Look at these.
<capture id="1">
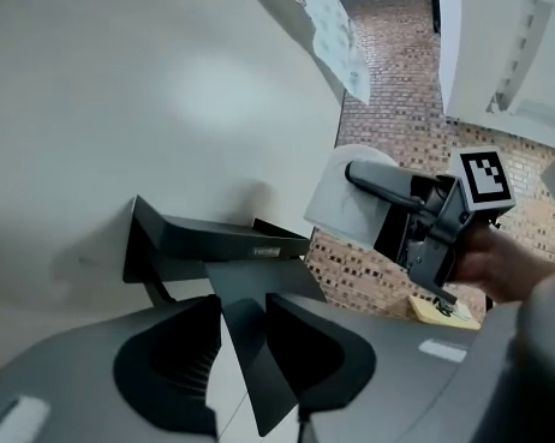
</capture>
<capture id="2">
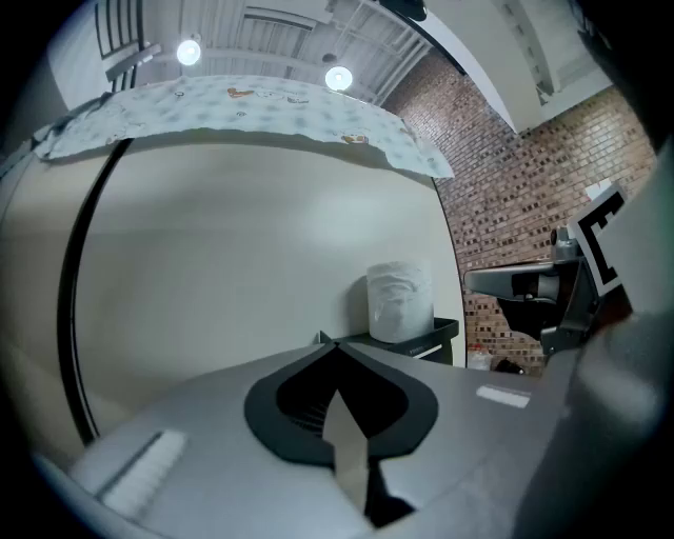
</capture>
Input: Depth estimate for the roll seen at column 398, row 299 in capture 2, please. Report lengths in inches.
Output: 7.2 inches.
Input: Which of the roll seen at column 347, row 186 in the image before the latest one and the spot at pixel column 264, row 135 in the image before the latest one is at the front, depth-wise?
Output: The roll seen at column 347, row 186 in the image before the latest one.
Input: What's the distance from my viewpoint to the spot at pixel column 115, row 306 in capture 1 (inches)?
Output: 5.9 inches.
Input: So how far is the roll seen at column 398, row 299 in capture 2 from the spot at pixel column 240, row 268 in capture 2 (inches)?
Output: 8.4 inches.
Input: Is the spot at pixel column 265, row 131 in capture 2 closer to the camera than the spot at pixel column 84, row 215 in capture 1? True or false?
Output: False.
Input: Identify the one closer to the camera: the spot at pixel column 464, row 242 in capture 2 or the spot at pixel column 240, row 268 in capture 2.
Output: The spot at pixel column 240, row 268 in capture 2.
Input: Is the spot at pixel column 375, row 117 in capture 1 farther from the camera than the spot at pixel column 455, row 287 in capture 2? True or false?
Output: True.
